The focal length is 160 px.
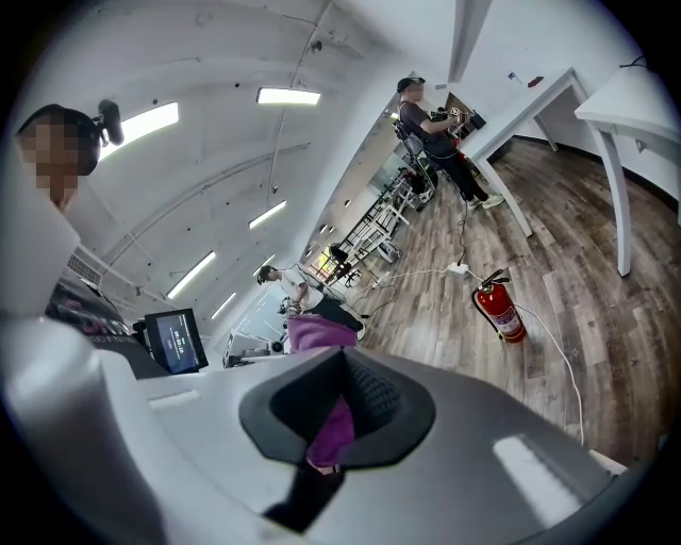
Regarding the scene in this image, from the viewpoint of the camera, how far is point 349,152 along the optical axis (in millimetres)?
3531

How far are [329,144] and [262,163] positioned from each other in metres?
1.801

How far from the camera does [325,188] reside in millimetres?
4650

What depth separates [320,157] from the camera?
12.845ft

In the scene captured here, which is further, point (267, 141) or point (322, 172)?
point (322, 172)

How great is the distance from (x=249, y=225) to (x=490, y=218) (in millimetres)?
4182

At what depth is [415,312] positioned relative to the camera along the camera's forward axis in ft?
4.963

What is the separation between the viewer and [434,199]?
135.47 inches

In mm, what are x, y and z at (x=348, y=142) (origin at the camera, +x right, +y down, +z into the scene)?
(86, -3104, 3333)

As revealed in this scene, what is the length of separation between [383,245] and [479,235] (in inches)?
71.40

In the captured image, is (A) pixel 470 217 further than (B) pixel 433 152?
Yes

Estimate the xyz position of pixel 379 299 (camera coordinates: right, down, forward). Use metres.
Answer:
(0.538, 0.482, 2.454)

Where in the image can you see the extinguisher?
[500, 310]

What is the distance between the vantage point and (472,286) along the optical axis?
3.517 feet

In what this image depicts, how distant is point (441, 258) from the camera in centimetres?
175.6

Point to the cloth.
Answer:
(318, 332)

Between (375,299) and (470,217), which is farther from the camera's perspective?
(375,299)

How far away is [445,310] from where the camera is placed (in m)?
1.190

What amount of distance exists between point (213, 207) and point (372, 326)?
3.892m
